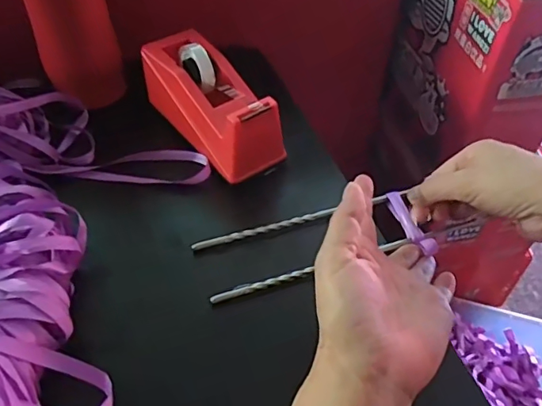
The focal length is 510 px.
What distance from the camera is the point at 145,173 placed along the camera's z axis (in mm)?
454

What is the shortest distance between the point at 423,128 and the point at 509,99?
0.131m

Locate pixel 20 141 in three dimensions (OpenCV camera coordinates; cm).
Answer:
(-21.6, -5.3, 44.0)

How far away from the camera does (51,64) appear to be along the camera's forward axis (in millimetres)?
484

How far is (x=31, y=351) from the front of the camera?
0.301 metres

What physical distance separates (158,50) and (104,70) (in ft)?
0.215

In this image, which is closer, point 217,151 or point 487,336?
point 217,151

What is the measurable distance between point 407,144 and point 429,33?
0.154 m

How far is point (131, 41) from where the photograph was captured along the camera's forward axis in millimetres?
567

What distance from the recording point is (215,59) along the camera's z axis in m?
0.459

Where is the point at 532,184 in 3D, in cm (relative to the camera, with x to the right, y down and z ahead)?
(16.9, -1.2, 32.8)

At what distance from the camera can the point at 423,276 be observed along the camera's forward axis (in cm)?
35.5

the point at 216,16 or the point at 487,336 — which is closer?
the point at 216,16

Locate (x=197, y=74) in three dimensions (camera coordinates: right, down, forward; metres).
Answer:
(-0.064, -0.111, 0.444)

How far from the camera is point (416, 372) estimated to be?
0.881 feet

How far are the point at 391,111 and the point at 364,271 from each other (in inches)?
20.20

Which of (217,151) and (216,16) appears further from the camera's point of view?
(216,16)

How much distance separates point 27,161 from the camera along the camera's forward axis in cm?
44.1

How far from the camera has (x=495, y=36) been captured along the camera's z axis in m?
0.492

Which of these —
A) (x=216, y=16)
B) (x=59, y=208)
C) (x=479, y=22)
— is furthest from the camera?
(x=216, y=16)

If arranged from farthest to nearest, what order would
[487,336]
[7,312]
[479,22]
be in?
1. [487,336]
2. [479,22]
3. [7,312]

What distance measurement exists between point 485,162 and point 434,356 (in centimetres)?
15.1

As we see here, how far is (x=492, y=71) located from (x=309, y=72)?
194 mm
